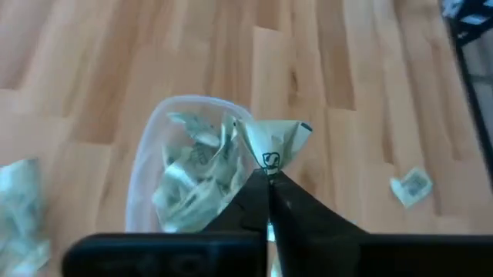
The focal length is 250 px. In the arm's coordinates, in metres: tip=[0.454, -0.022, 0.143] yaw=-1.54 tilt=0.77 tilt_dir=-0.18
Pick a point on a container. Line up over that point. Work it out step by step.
Container: pixel (165, 133)
Spot straight below the gripper: (271, 184)
Offset right in the picture ≈ -0.069 m
Offset up in the picture ≈ 0.079 m
Picture right, in the arm's axes = (cos(yaw), sin(yaw)) = (cos(-1.54), sin(-1.54)) = (0.031, -1.000)
Picture up, in the arm's axes = (-sin(yaw), cos(yaw)) = (1.000, 0.031)
Move = offset right × picture right + offset up × picture up = -0.069 × (0.031, -1.000) + 0.079 × (1.000, 0.031) = (0.077, 0.071) m
New position = tip + move = (0.454, -0.022) + (0.077, 0.071) = (0.531, 0.049) m
Length of the move = √(0.077² + 0.071²) = 0.105 m
Lined up already (within 0.02 m)? 0.105 ≥ 0.02, so no
